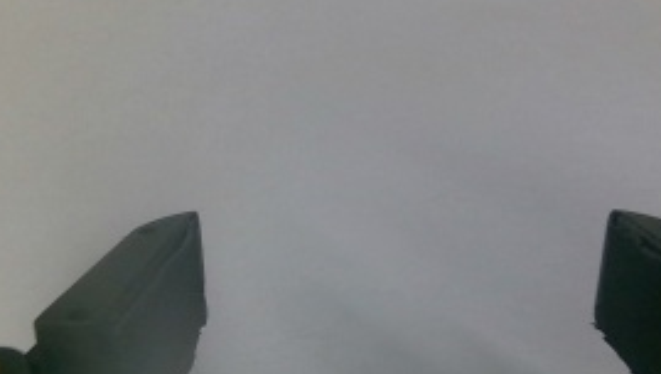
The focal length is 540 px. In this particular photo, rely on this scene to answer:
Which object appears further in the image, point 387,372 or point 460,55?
point 460,55

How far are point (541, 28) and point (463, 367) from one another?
14.1 cm

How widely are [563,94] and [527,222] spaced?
57 millimetres

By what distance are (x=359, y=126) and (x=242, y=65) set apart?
0.059 metres

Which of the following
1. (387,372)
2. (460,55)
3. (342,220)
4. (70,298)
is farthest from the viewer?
(460,55)

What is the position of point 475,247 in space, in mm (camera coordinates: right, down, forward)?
(41, 17, 151)

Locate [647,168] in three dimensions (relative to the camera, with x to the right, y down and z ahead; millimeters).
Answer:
(98, -6, 161)

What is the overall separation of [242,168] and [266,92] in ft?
0.121

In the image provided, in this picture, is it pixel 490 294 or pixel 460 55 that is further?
pixel 460 55

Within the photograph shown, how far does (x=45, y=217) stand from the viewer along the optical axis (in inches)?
6.88

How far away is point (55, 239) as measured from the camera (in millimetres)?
169

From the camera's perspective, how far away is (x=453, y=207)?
0.160m

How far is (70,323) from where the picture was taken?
0.064m

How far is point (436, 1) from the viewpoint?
0.737ft

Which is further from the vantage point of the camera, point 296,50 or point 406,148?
point 296,50

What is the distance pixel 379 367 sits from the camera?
0.434ft

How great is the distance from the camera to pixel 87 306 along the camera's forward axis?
0.222 ft

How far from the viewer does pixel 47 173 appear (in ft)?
0.612

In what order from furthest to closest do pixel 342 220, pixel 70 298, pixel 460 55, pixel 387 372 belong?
1. pixel 460 55
2. pixel 342 220
3. pixel 387 372
4. pixel 70 298

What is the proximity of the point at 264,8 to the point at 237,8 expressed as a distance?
1.2cm

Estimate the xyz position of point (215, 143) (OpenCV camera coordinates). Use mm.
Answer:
(-40, -15, 187)

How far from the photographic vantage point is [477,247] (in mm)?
151

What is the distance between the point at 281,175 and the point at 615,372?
0.110 meters
